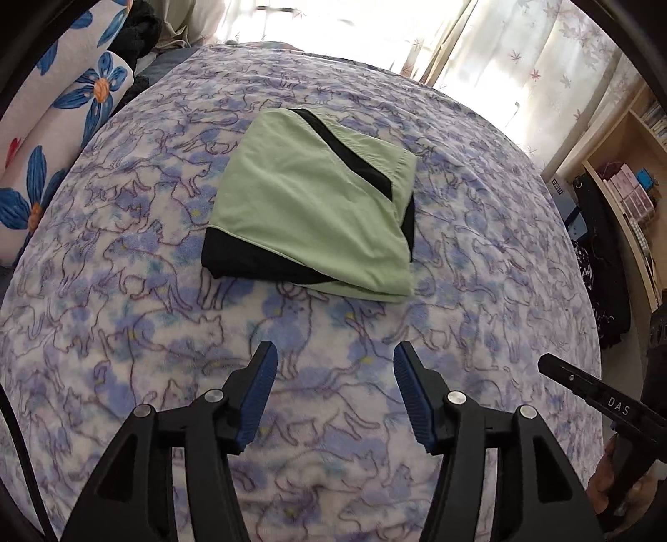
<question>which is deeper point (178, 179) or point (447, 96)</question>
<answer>The more distant is point (447, 96).</answer>
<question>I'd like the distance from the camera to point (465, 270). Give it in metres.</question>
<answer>Roughly 0.401 meters from the viewpoint.</answer>
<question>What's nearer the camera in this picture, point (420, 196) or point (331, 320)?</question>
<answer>Point (331, 320), I think.</answer>
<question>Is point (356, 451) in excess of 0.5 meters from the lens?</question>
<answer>nope</answer>
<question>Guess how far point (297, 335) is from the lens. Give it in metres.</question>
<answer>0.295 meters or so.</answer>
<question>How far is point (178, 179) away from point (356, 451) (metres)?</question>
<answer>About 0.452 meters apart.</answer>
